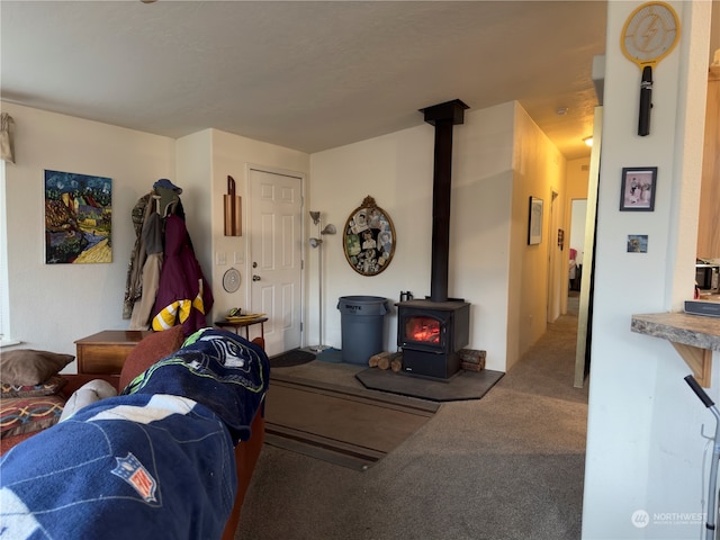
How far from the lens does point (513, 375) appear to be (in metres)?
4.15

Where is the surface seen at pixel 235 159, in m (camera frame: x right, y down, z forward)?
(-1.22, -1.09, 4.25)

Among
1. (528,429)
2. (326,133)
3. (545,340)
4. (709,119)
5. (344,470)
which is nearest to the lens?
(709,119)

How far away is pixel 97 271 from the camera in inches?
144

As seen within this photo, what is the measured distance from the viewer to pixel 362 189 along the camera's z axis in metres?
4.90

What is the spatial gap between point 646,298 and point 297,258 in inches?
155

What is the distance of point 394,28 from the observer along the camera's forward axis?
256cm

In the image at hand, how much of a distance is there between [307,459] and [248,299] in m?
2.22

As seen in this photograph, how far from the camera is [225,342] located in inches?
66.2

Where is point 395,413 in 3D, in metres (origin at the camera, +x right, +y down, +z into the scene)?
(0.27, 1.08, 3.24)

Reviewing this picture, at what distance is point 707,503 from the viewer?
145cm

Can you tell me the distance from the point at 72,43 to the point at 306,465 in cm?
269

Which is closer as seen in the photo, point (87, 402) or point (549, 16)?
point (87, 402)

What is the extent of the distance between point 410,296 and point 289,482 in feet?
8.27

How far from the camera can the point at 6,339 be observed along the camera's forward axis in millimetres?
3117

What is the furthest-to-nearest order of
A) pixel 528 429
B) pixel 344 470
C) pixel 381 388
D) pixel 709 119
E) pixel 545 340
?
pixel 545 340
pixel 381 388
pixel 528 429
pixel 344 470
pixel 709 119

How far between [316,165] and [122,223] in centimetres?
227

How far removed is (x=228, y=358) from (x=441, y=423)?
76.5 inches

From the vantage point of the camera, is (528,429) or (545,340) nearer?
(528,429)

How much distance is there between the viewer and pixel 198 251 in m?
4.19

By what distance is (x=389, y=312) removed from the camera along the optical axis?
15.4ft

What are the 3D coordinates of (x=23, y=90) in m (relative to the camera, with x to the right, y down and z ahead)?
(-2.29, -1.22, 2.93)

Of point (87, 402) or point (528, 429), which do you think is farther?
point (528, 429)
